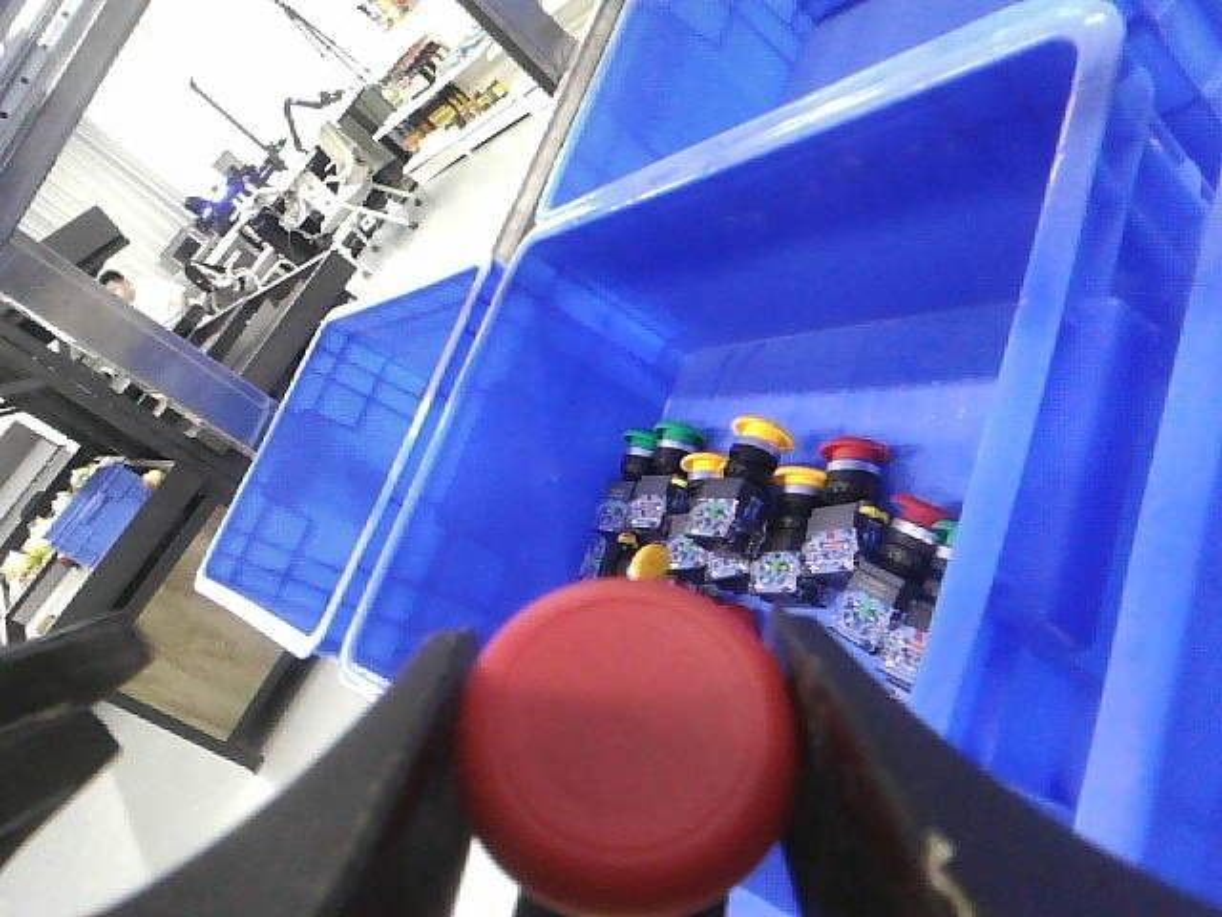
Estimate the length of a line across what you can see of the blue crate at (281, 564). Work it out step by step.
True size: about 32.1 cm
Edges: (260, 630), (405, 295)
Size in the image = sqrt((405 - 260)^2 + (630 - 295)^2) = 365 px
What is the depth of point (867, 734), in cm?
8.5
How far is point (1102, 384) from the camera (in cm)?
24.8
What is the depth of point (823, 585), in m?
0.492
